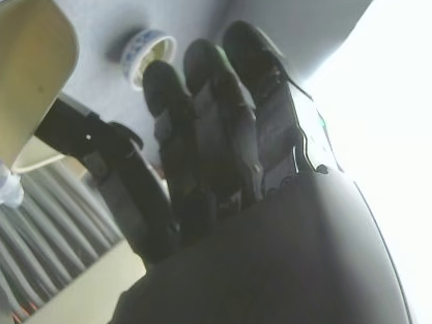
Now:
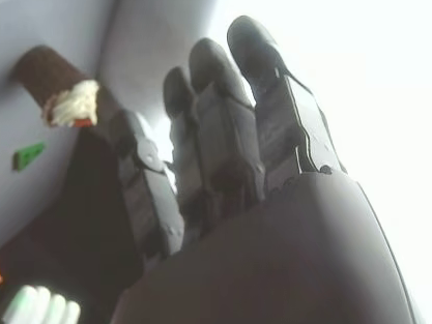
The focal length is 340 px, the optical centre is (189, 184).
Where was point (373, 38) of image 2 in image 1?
out of view
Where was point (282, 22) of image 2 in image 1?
[354, 114]
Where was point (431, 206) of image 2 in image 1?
out of view
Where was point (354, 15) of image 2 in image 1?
out of view
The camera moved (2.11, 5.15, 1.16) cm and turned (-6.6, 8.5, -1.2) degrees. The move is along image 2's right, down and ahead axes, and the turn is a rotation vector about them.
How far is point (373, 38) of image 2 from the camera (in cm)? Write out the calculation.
Match in image 1: out of view, so can't triangulate
Depth by eye ≈ 30.0 cm
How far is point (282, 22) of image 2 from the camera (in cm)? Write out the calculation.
Match in image 1: (354, 114)
Lens distortion: small
Corrected for the turn = (354, 114) rotated by (6.6, -8.5, 1.2) degrees = (301, 80)
Disparity in y = 80 − 22 = 58 px
Pixels from centre = 80 − 184 = -104 px
Depth = (focal length × move down − pixels from centre × move ahead) ÷ disparity = (340 × 5.15 − (-104) × 1.16) ÷ 58 = (1751 − (-120.64)) ÷ 58 = 1871.64 ÷ 58 = 32.3 cm
